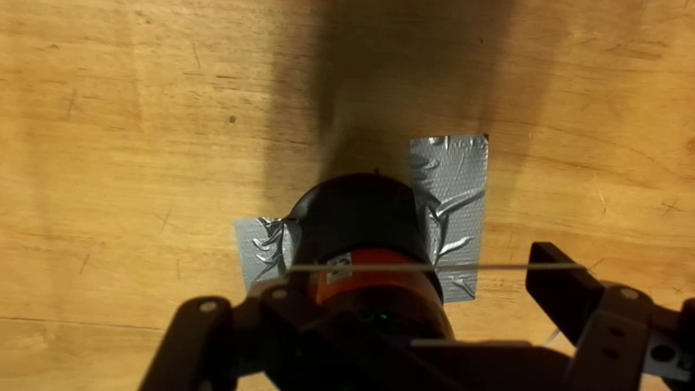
How far away from the viewer does point [93, 117] sit?
233 millimetres
Taking 590 millimetres as the threshold, is point [455, 167] beyond it from the camera? Yes or no?
No
In terms of distance to the camera, which is greater: point [384, 318] or point [382, 270]?
Point [382, 270]
please estimate depth for point [151, 203]
257 millimetres
